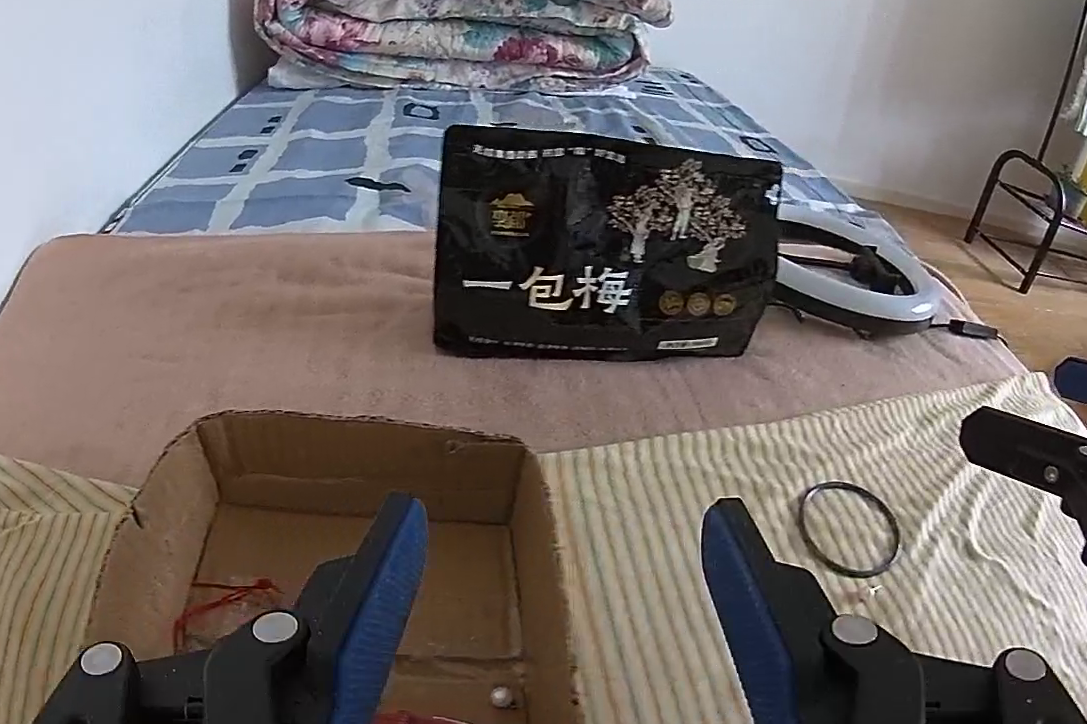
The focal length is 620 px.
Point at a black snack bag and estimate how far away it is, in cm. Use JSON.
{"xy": [570, 242], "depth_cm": 39.3}
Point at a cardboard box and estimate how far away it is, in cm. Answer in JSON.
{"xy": [254, 495], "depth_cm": 27.9}
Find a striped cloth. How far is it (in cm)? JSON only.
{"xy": [48, 540], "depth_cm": 23.1}
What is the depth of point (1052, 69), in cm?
158.6
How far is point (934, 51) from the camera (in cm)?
155.7
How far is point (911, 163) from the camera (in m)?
1.813
